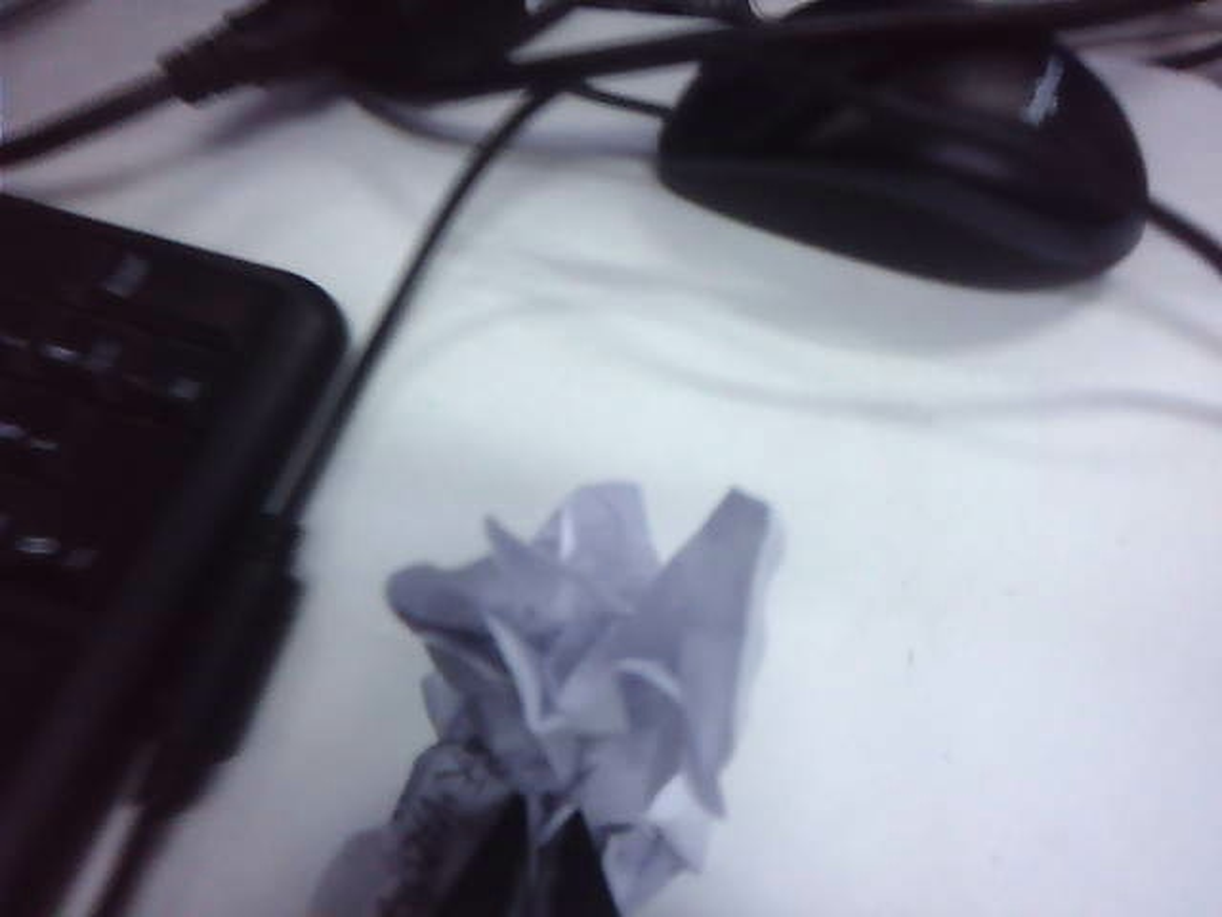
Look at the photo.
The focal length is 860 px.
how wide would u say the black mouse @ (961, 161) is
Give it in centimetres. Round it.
5cm.
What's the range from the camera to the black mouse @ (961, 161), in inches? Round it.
7in.
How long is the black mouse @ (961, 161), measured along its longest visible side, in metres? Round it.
0.10m.
